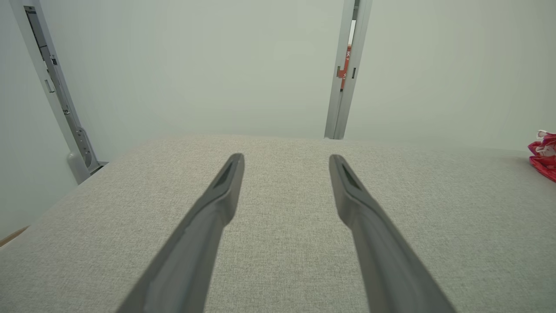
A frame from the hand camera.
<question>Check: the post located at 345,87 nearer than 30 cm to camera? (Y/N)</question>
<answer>N</answer>
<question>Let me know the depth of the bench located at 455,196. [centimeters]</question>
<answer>32.3 cm, roughly.</answer>
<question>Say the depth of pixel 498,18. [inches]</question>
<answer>That's 24.5 in.</answer>
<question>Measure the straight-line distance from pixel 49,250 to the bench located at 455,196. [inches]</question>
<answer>About 21.7 in, straight-line.</answer>
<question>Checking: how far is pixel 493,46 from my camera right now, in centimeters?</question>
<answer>The depth is 66.1 cm.</answer>
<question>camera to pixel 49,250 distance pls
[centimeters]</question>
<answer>About 22.7 cm.</answer>
